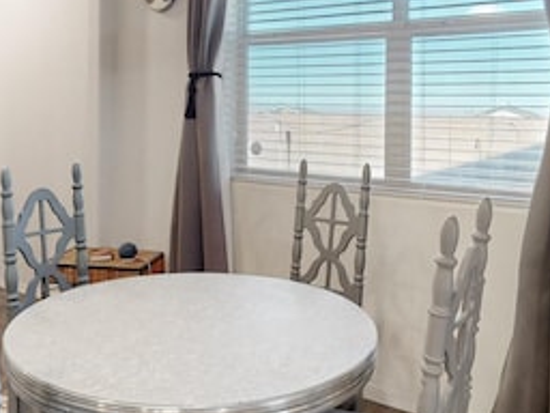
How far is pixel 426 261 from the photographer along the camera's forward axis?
9.90 ft

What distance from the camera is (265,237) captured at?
3432 millimetres

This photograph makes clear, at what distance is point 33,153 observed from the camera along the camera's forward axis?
163 inches

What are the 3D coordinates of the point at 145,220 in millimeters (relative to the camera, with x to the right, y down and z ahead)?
(-777, 80, 3888)

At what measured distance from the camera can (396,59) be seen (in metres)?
3.03

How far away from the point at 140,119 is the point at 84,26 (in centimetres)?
67

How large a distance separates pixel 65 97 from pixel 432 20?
2.22m

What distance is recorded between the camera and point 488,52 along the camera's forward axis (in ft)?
9.35

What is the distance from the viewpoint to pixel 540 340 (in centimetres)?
266

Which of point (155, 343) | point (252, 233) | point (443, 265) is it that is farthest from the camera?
point (252, 233)

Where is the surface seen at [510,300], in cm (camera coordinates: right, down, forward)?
(89, 34, 288)

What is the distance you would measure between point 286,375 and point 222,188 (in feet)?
6.43

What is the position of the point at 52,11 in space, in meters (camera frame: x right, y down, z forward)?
(-1.41, -1.23, 3.91)

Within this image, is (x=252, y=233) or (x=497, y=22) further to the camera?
(x=252, y=233)

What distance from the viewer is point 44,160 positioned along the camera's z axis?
4090 millimetres

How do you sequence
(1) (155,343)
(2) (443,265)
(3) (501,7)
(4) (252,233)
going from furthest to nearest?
(4) (252,233), (3) (501,7), (1) (155,343), (2) (443,265)

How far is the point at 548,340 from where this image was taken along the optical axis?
2656 millimetres

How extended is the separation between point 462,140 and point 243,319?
1.49m

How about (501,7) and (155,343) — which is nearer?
(155,343)

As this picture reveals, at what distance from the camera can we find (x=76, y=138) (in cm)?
390

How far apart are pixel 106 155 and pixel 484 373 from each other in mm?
2210

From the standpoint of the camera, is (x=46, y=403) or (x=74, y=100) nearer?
(x=46, y=403)

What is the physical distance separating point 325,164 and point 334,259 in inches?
29.0
